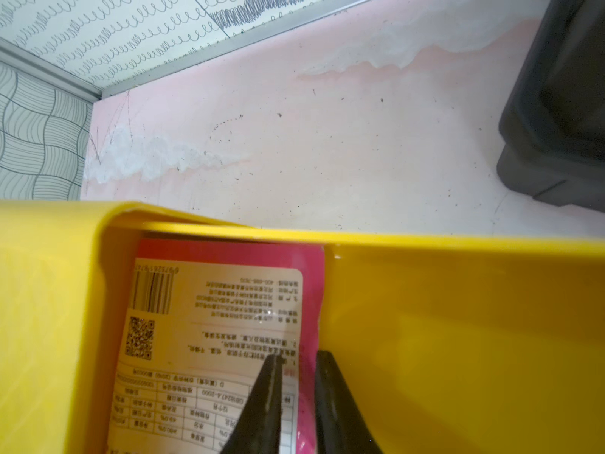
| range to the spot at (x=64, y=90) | 20 in |
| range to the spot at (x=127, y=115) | 18 in |
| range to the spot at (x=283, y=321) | 4 in |
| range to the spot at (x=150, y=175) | 16 in |
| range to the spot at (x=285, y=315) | 4 in |
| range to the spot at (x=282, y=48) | 13 in |
